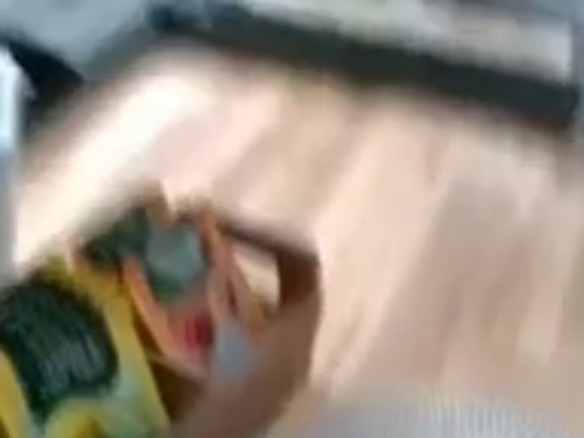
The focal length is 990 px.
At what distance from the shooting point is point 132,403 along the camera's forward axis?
34.0 cm

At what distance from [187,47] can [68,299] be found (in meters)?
0.430

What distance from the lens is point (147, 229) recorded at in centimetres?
39.0

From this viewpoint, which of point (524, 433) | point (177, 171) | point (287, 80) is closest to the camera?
point (524, 433)

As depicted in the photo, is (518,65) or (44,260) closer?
(44,260)

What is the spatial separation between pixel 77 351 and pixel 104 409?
22mm

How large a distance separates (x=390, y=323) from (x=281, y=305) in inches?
3.28

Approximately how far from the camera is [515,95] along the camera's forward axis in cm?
70.8

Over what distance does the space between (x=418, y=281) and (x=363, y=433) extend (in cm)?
12.8

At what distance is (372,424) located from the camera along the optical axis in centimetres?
40.6

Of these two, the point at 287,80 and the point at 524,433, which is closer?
the point at 524,433

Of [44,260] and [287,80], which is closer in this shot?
[44,260]

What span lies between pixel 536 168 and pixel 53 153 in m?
0.292

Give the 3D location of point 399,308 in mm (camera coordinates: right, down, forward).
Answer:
(50, 44, 488)

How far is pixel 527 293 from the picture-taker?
51.4cm

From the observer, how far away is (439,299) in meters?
0.500

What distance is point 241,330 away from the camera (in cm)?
39.1

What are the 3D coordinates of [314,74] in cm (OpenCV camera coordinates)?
(1.2, -10.0, 72.3)

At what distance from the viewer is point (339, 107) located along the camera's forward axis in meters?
0.677

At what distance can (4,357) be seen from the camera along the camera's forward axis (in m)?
0.317

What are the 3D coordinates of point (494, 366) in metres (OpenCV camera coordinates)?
(0.089, 0.067, 0.459)

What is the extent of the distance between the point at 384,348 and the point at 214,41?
1.192ft

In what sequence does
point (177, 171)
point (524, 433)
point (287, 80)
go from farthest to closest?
point (287, 80) > point (177, 171) > point (524, 433)
